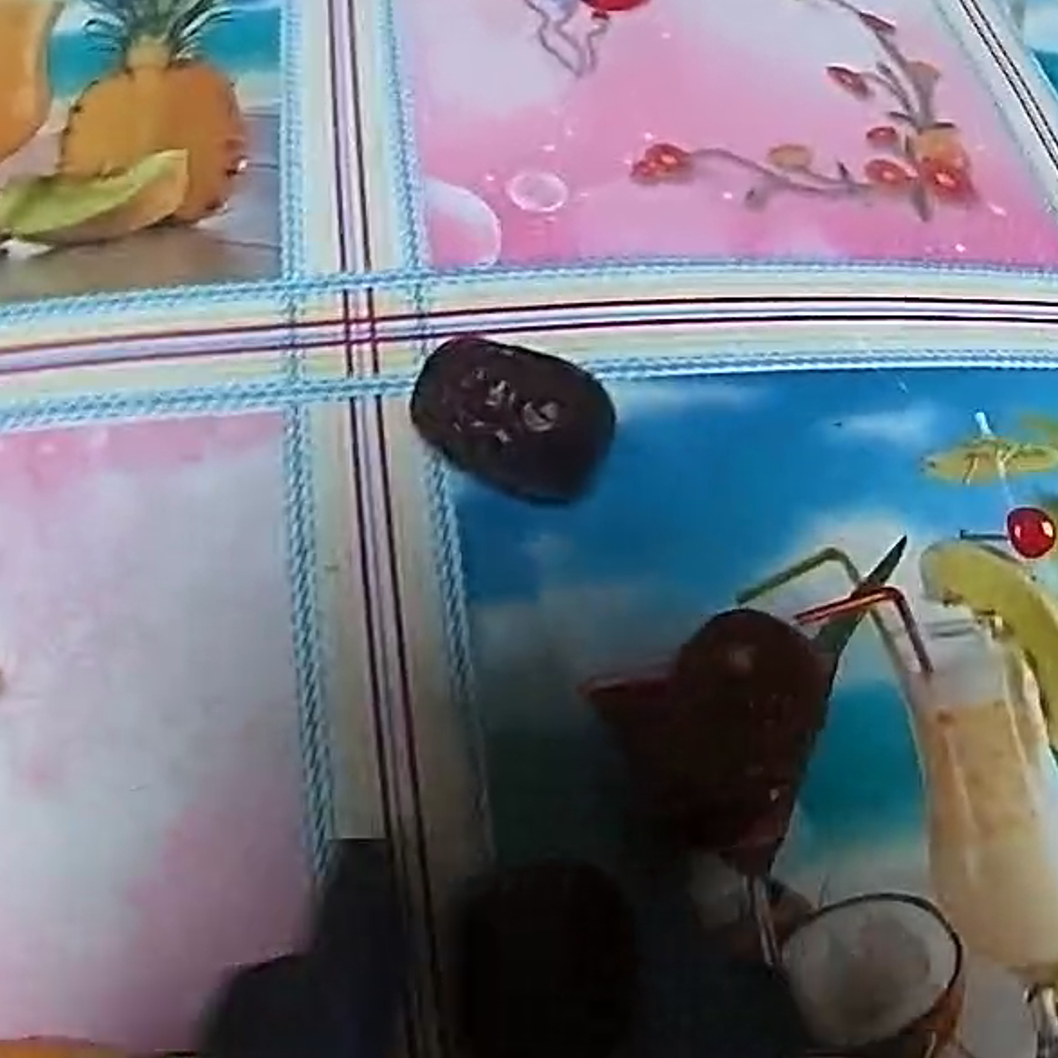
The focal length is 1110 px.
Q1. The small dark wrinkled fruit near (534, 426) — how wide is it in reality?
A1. Around 1.9 centimetres, I'd say.

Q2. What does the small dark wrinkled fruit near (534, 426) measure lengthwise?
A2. I make the small dark wrinkled fruit near (534, 426) about 2.7 centimetres.

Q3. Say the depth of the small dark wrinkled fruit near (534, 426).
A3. That's 14.2 centimetres.

